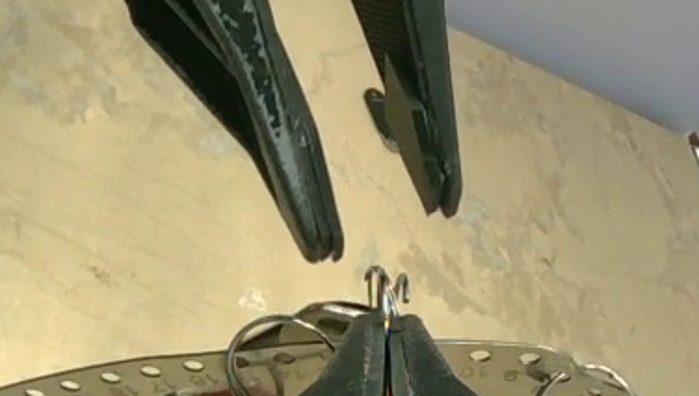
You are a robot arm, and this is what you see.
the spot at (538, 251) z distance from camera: 64 cm
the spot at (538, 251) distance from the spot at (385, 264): 16 cm
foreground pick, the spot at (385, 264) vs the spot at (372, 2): the spot at (372, 2)
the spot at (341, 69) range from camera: 63 cm
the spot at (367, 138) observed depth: 60 cm
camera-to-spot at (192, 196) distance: 49 cm
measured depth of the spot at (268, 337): 17 cm
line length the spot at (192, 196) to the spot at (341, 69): 19 cm
